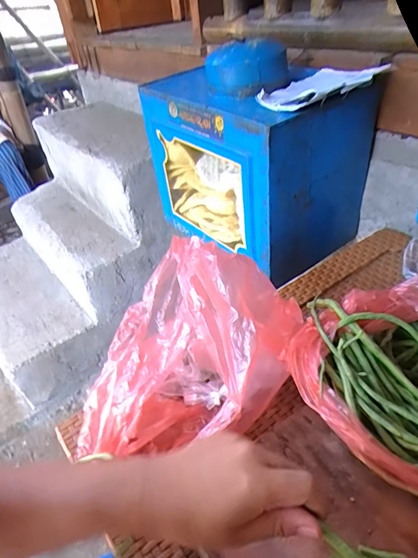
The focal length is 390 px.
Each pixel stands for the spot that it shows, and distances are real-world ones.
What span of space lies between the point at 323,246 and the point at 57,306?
1021mm

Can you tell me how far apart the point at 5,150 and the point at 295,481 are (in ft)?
7.661

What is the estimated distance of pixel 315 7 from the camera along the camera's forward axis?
0.873m

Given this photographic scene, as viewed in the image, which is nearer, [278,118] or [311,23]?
[278,118]

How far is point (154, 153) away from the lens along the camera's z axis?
1.061 metres

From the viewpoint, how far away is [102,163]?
129.5 centimetres

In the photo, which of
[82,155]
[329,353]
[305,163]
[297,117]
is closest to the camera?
[329,353]

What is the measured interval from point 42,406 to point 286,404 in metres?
1.132

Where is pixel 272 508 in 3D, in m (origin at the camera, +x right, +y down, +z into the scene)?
(0.048, 0.173, 0.295)

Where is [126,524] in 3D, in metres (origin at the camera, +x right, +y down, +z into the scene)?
(-0.066, 0.196, 0.311)

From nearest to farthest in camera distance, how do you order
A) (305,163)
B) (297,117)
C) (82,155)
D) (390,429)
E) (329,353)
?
1. (390,429)
2. (329,353)
3. (297,117)
4. (305,163)
5. (82,155)

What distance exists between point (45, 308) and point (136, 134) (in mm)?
732

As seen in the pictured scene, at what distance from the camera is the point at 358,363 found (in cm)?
45.7

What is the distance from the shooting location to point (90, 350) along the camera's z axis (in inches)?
55.32

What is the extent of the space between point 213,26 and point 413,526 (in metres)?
1.321

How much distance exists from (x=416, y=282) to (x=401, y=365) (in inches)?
4.48

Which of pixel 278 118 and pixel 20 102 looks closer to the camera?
pixel 278 118

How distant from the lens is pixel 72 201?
1.737 meters

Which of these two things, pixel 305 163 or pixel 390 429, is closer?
pixel 390 429

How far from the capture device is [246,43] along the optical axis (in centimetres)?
77.2

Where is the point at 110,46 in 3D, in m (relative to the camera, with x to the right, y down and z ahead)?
(-0.431, -1.012, 1.697)

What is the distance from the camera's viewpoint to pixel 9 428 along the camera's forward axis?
1371mm

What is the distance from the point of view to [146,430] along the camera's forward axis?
0.473 metres
